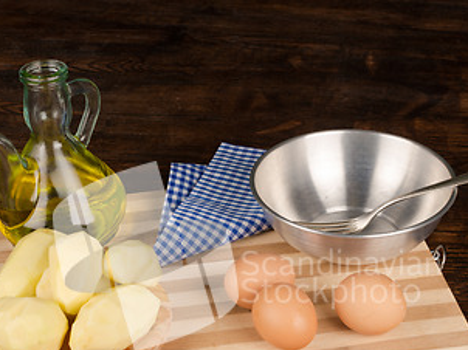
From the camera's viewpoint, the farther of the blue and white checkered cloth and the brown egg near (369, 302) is the blue and white checkered cloth.
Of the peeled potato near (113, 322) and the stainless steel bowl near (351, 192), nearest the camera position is the peeled potato.
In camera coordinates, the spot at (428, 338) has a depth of 90.3 centimeters.
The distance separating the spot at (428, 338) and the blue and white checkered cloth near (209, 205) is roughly 24.8 centimeters.
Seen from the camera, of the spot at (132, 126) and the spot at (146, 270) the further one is the spot at (132, 126).
